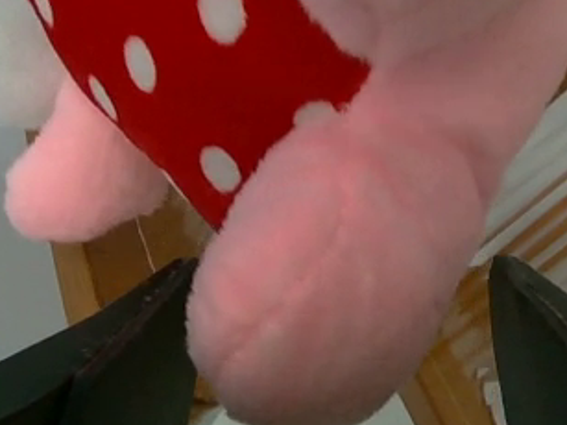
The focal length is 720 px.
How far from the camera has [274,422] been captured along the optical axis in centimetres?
8.7

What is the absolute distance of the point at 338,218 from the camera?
0.083m

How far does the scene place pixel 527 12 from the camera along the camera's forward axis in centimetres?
8.2

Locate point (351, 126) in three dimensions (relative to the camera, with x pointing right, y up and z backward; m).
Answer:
(0.008, 0.010, -0.087)

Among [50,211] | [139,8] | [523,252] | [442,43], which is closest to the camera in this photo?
[442,43]

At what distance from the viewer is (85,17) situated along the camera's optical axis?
11.1cm

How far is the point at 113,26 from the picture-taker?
106mm

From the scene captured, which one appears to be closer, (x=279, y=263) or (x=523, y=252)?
(x=279, y=263)

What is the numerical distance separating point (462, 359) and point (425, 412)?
4.9 centimetres

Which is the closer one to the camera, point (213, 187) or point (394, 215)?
point (394, 215)

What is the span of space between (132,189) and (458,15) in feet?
0.282

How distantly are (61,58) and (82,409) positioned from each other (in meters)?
0.066

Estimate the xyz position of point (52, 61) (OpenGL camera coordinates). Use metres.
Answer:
(-0.045, 0.030, -0.145)

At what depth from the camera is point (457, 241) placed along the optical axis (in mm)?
92

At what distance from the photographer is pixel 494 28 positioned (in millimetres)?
82

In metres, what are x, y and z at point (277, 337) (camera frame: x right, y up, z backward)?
(0.000, -0.014, -0.081)

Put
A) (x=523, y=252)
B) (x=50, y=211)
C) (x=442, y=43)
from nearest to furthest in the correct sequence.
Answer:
(x=442, y=43) → (x=50, y=211) → (x=523, y=252)

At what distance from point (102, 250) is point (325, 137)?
102mm

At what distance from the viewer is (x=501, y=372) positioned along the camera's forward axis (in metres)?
0.136

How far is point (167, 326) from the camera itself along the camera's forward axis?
0.409 ft

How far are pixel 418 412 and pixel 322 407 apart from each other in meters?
0.177
